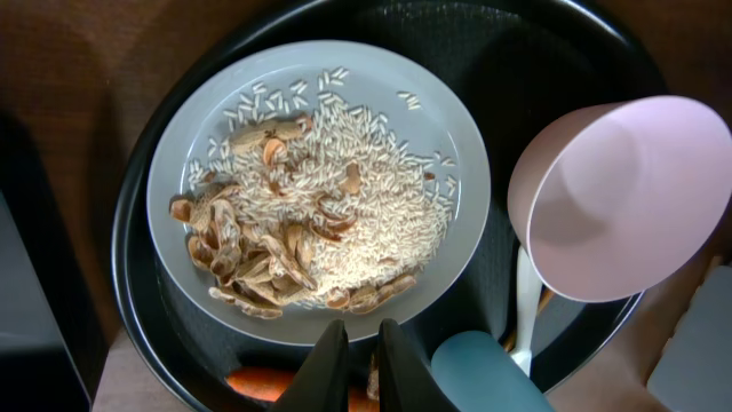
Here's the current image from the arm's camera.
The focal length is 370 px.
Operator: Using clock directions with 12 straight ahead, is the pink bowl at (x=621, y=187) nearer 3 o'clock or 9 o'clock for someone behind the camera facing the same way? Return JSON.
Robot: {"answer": "3 o'clock"}
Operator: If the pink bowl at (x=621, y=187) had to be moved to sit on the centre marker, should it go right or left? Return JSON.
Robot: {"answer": "left"}
